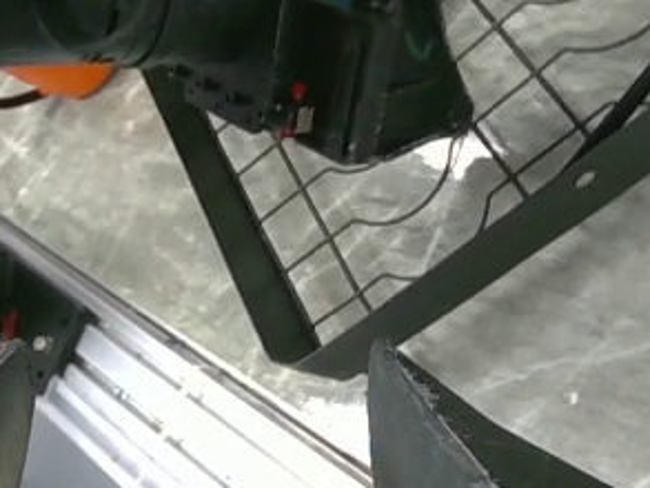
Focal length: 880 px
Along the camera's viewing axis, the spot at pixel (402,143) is 32.4 cm out.
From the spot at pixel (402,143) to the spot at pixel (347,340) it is 10.0 cm.
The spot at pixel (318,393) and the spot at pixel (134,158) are 22.9 cm apart.
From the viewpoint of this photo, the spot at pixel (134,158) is 59.3 cm away.
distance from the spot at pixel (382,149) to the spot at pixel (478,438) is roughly 21.9 cm
